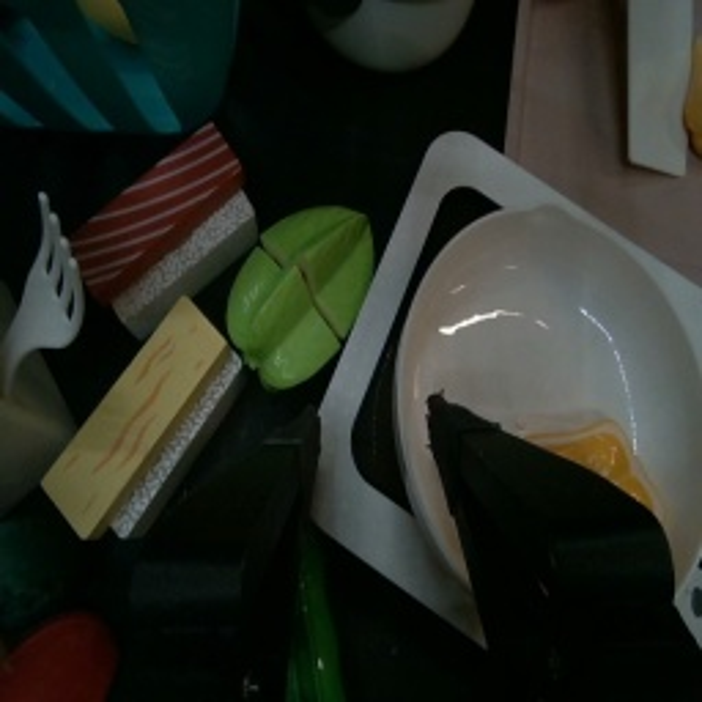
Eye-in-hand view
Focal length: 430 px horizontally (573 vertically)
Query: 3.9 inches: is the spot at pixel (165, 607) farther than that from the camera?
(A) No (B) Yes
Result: (A) No
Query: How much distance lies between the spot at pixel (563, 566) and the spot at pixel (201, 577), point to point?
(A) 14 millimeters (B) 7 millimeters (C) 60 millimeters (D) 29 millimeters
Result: (C) 60 millimeters
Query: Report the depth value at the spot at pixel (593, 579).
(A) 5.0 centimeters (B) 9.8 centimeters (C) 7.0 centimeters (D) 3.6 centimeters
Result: (C) 7.0 centimeters
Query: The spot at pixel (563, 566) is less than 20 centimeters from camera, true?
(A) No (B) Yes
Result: (B) Yes
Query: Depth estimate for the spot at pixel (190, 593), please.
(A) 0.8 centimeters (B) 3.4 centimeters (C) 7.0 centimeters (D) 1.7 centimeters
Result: (C) 7.0 centimeters
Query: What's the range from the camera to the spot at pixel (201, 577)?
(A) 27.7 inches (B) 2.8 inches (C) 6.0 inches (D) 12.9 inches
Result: (B) 2.8 inches
